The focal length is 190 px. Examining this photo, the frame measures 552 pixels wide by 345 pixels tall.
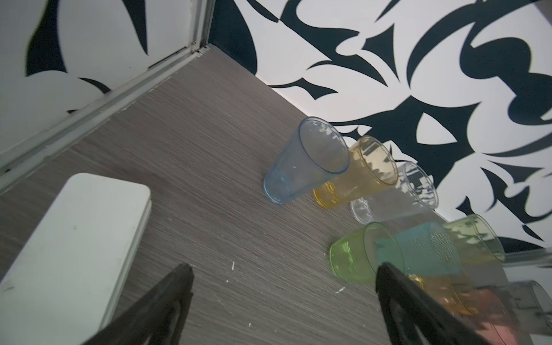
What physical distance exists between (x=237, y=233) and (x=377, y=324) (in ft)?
0.917

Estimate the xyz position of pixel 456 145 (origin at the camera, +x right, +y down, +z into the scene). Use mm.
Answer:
(441, -46, 492)

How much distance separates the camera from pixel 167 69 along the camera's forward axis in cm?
40.7

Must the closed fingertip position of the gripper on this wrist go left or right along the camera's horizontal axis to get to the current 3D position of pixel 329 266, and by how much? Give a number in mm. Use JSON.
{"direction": "right", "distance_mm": 82}

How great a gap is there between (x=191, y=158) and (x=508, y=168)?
747 mm

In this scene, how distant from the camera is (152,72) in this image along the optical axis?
39.6 centimetres

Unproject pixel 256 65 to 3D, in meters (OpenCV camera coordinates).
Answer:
(-0.068, -0.240, 0.497)

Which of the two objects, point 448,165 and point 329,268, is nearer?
point 329,268

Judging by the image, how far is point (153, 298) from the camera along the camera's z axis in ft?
0.237

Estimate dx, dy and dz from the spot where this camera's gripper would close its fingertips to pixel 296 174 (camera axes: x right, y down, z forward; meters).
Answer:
(0.019, -0.039, 0.164)

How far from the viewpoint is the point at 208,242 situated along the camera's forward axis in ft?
0.858

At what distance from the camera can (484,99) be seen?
41.4cm

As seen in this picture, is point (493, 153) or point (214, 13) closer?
point (214, 13)

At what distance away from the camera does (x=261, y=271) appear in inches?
10.90

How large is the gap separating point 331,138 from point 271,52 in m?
0.301

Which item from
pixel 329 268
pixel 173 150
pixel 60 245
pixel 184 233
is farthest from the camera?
pixel 329 268

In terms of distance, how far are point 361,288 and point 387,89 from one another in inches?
15.77

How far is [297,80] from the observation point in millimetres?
496

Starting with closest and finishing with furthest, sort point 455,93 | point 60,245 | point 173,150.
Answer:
point 60,245 < point 173,150 < point 455,93

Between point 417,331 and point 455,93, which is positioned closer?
point 417,331

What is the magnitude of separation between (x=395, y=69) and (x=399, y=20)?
87 millimetres

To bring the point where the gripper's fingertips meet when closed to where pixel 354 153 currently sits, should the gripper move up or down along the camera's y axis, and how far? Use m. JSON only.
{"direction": "up", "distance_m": 0.067}

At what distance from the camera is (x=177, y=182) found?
0.278m

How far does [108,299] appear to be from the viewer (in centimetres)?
15.8

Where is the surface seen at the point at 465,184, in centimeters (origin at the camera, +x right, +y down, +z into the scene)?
(52.5, 5.3, 55.7)

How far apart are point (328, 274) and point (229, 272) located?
6.64 inches

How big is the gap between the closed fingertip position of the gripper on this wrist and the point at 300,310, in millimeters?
236
